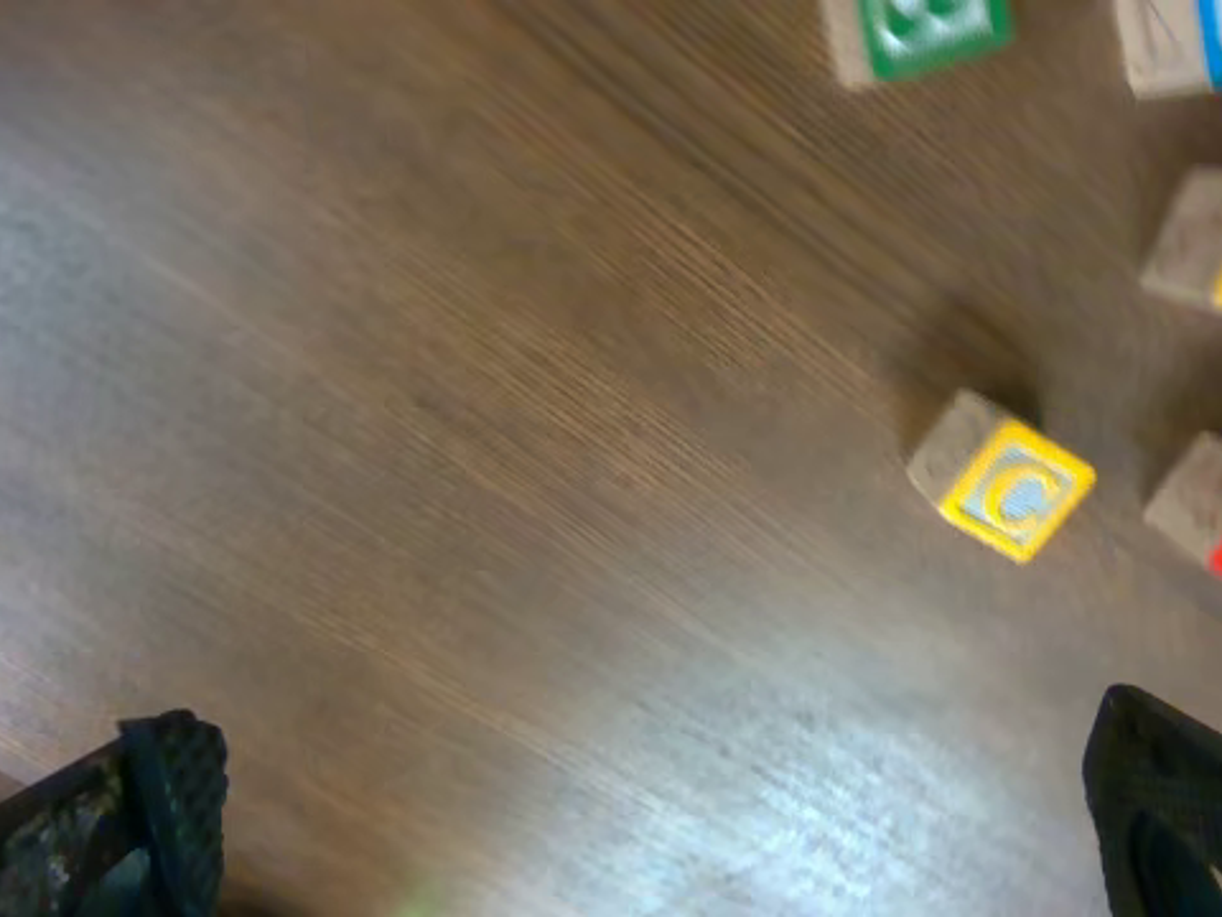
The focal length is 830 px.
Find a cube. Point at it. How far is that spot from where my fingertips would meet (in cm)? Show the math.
Where the fingertips would meet: at (622, 752), depth ≈ 9.5 cm
Cube: at (897, 39), depth ≈ 17.4 cm
Forward = object depth − fingertip depth = 17.4 − 9.5 = 7.9 cm
Right of the fingertips ≈ 5.8 cm
Down from the fingertips ≈ -12.3 cm
Distance = √(forward² + right² + down²) = √(7.9² + 5.8² + (-12.3)²) = 15.7 cm
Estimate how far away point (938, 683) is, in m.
0.267
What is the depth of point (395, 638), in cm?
26.5
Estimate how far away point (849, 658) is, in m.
0.264
